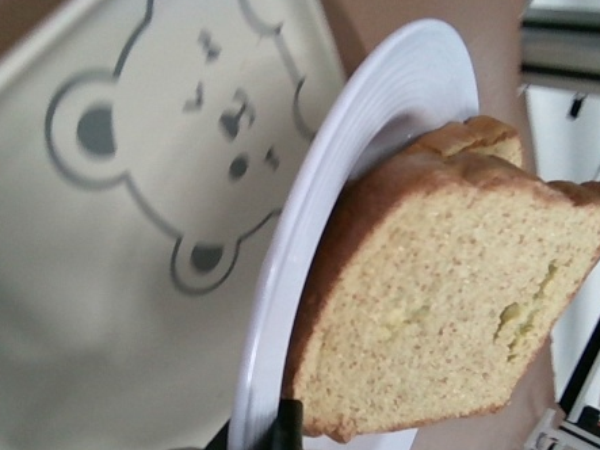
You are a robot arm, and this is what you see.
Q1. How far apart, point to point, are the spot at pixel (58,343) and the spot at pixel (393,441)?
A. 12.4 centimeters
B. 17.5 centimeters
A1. B

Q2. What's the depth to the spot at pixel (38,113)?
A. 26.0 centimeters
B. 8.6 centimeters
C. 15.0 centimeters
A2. C

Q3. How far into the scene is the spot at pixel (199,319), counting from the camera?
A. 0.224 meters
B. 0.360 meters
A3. A

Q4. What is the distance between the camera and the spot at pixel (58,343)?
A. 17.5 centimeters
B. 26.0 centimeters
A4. A

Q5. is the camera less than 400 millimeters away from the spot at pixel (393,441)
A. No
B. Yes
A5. B

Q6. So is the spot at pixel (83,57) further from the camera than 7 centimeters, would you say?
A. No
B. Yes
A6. B

